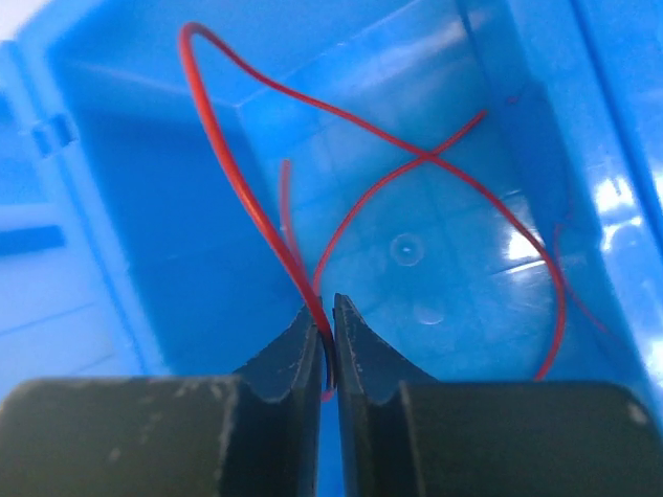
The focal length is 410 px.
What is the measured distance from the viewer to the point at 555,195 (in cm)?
11.9

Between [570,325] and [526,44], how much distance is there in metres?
0.147

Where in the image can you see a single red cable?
[233, 167]

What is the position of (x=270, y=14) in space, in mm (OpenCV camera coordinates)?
(-24, -91, 159)

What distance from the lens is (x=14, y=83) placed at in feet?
0.459

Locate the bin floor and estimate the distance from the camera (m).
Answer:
(120, 207), 0.142 m

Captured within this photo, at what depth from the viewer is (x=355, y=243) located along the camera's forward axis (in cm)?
22.1

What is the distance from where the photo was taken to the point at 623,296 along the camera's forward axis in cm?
8.7

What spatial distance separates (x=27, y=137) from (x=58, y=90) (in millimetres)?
21

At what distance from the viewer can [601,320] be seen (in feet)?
0.385

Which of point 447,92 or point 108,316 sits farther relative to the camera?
point 447,92

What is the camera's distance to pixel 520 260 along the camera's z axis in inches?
7.59

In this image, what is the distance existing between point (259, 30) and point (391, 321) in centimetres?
15.2

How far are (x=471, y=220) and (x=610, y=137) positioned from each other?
115 mm

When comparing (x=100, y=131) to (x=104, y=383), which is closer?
(x=104, y=383)

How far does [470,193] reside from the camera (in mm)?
196

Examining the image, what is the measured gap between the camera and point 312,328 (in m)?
0.111

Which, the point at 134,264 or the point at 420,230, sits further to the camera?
the point at 420,230

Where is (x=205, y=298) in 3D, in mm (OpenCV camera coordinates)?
(-51, 20, 164)
